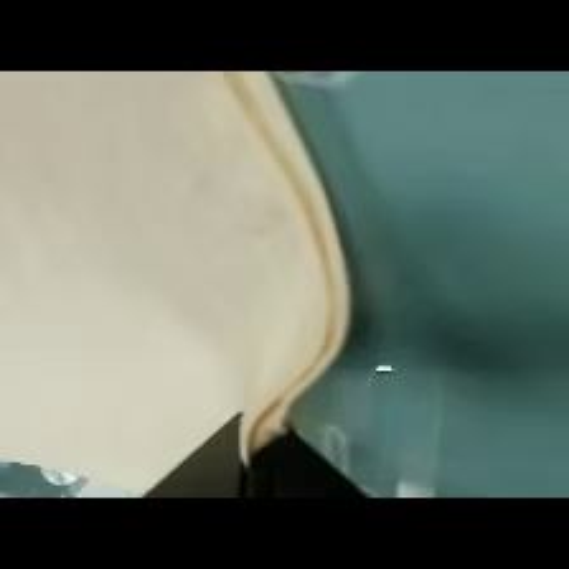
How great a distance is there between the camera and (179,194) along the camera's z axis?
0.490ft

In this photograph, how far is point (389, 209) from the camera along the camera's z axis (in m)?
0.126

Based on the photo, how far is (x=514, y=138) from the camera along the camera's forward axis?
0.107 meters

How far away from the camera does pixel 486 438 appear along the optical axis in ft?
0.481

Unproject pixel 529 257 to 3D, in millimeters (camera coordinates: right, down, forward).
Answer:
(56, -12, 116)

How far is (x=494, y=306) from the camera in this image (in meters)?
0.126

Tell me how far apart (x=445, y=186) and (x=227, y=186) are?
0.168 ft

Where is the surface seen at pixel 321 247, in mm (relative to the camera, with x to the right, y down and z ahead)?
(18, -16, 138)

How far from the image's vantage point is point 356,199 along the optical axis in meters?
0.128

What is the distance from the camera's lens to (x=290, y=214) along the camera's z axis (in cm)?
13.7

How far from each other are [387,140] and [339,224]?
0.074 ft

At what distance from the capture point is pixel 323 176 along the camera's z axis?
0.128 metres

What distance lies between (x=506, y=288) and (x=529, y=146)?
3.0cm

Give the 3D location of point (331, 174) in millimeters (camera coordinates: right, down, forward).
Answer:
(18, -31, 127)

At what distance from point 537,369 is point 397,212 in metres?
0.047

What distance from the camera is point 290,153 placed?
0.129 m

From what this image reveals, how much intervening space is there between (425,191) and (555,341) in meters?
0.043
